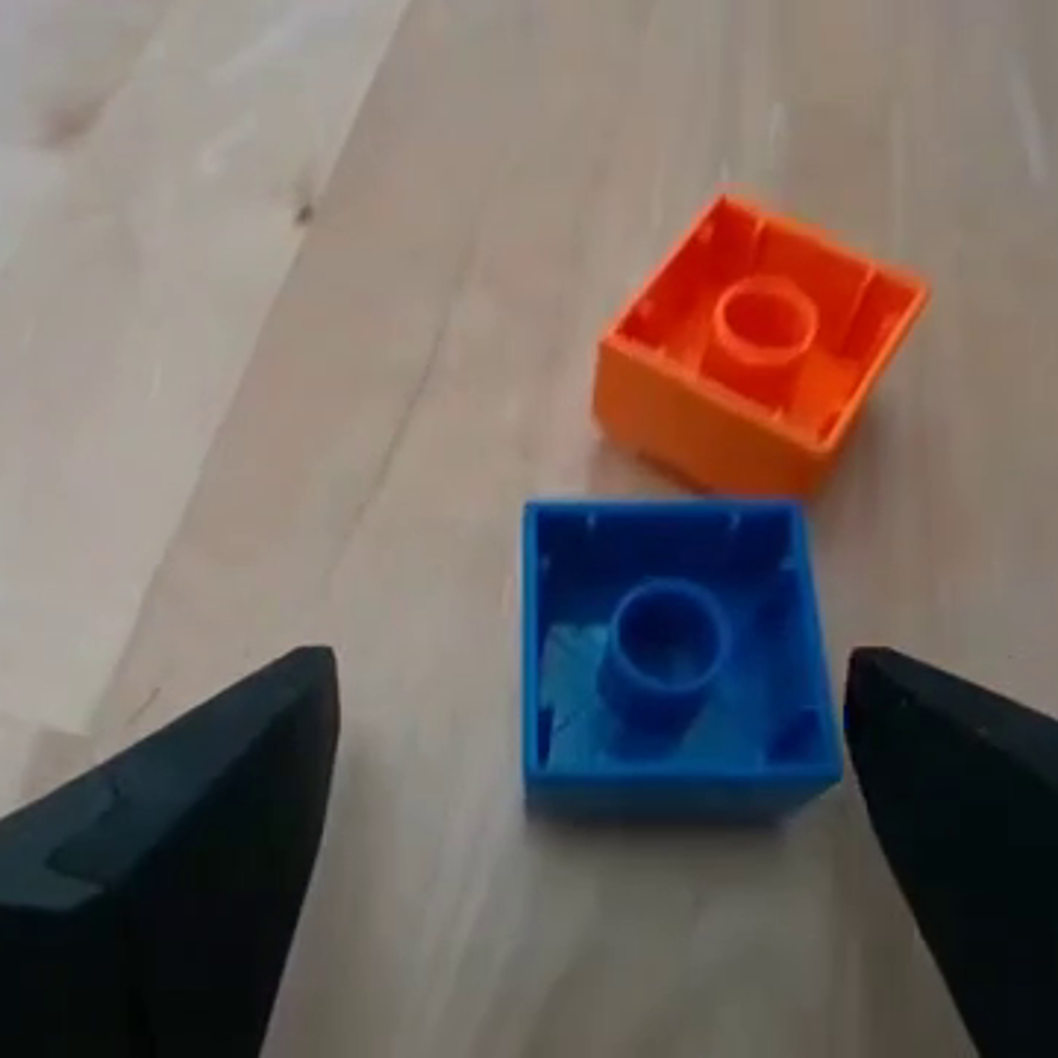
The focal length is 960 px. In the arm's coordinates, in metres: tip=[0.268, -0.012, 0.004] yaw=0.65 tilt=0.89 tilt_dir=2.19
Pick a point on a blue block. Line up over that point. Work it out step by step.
Blue block: pixel (683, 648)
Where the gripper would land: (586, 705)
Gap right in the picture ≈ 0.011 m
Gap up in the picture ≈ 0.004 m
Picture right, in the arm's axes = (cos(yaw), sin(yaw)) = (cos(0.65), sin(0.65)) = (0.796, 0.605)
Picture up, in the arm's axes = (-sin(yaw), cos(yaw)) = (-0.605, 0.796)
Move = gap right × picture right + gap up × picture up = 0.011 × (0.796, 0.605) + 0.004 × (-0.605, 0.796) = (0.006, 0.010) m
Target = tip + move = (0.268, -0.012) + (0.006, 0.010) = (0.274, -0.002) m
Distance to move = √(0.006² + 0.010²) = 0.012 m
Already lined up (within 0.02 m)? 0.012 < 0.02, so yes
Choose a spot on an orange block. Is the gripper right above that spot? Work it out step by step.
Orange block: pixel (762, 336)
Where the gripper would land: (586, 705)
Gap right in the picture ≈ 0.025 m
Gap up in the picture ≈ 0.050 m
Picture right, in the arm's axes = (cos(yaw), sin(yaw)) = (cos(0.65), sin(0.65)) = (0.796, 0.605)
Picture up, in the arm's axes = (-sin(yaw), cos(yaw)) = (-0.605, 0.796)
Move = gap right × picture right + gap up × picture up = 0.025 × (0.796, 0.605) + 0.050 × (-0.605, 0.796) = (-0.010, 0.055) m
Target = tip + move = (0.268, -0.012) + (-0.010, 0.055) = (0.258, 0.043) m
Distance to move = √((-0.010)² + 0.055²) = 0.056 m
Lined up (within 0.02 m)? 0.056 ≥ 0.02, so no
